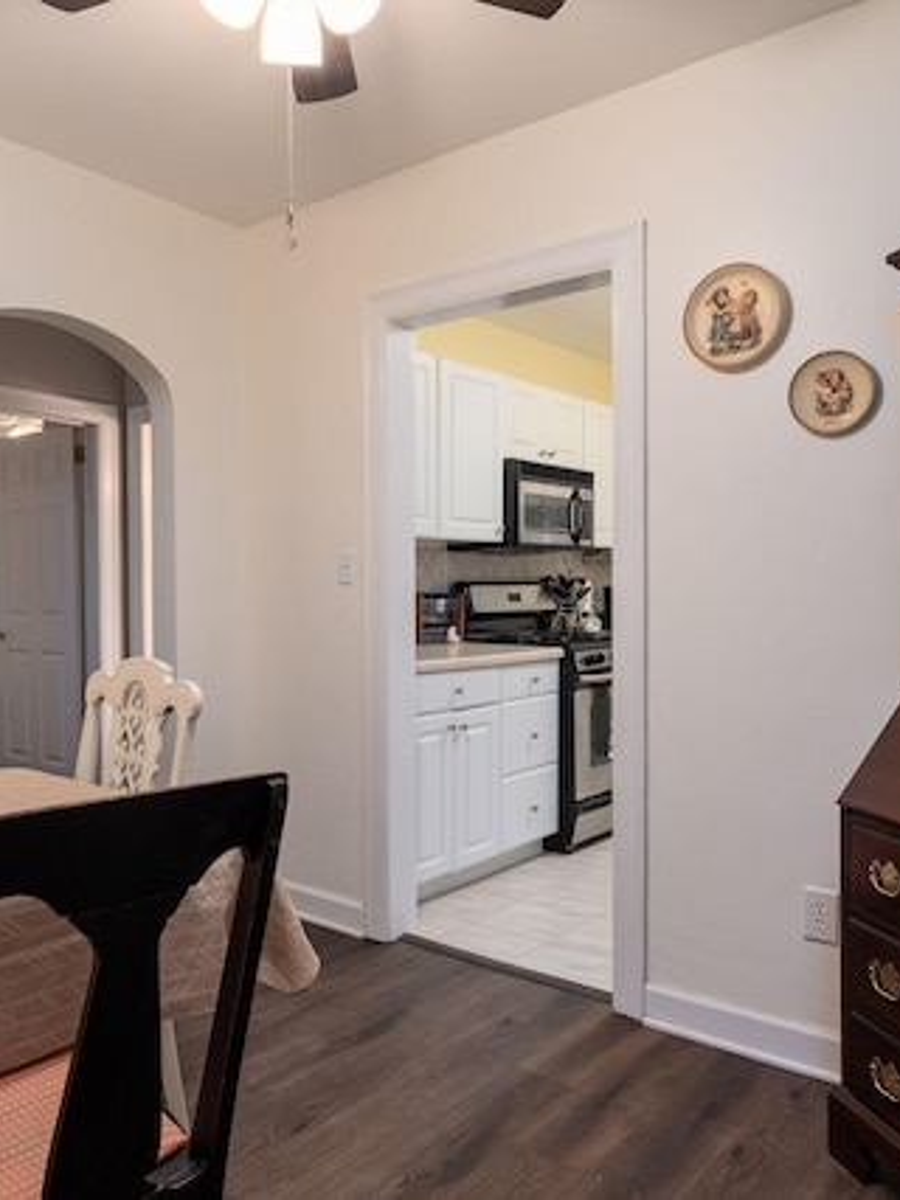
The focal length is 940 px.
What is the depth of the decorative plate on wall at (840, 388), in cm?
225.6
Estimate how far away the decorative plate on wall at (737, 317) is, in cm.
240.2
